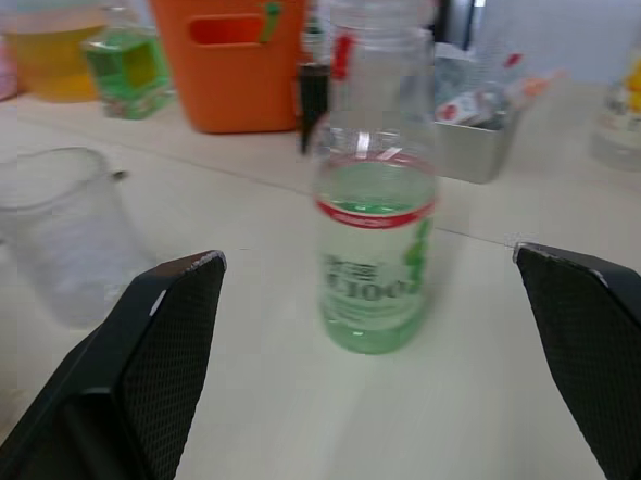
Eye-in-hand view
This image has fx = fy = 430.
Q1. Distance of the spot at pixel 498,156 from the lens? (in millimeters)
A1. Measured from the camera, the spot at pixel 498,156 is 369 mm away.

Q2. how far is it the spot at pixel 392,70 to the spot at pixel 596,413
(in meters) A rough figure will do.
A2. From the spot at pixel 392,70 to the spot at pixel 596,413 it is 0.13 m.

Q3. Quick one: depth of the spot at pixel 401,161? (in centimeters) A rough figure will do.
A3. The spot at pixel 401,161 has a depth from the camera of 17 cm.

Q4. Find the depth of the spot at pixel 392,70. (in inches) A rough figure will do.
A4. The spot at pixel 392,70 is at a depth of 6 in.

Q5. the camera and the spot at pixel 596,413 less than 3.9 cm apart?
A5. nope

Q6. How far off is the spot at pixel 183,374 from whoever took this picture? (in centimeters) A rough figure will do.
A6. The camera is separated from the spot at pixel 183,374 by 8 cm.

